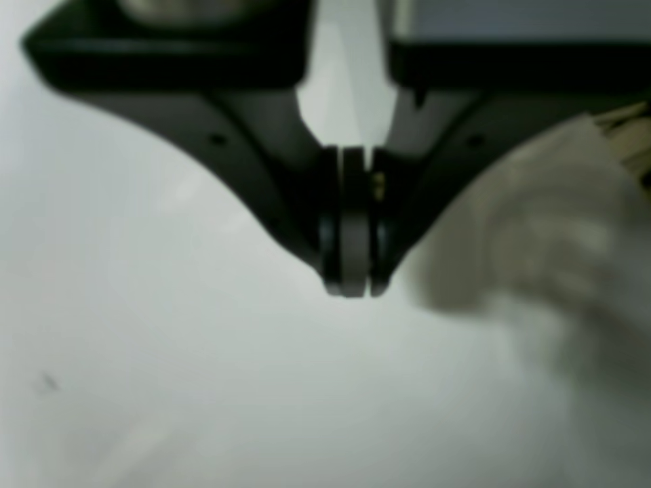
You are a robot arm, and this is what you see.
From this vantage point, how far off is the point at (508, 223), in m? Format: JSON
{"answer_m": 0.20}
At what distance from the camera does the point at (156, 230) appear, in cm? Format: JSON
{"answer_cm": 15}
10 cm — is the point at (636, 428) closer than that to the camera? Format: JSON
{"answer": false}
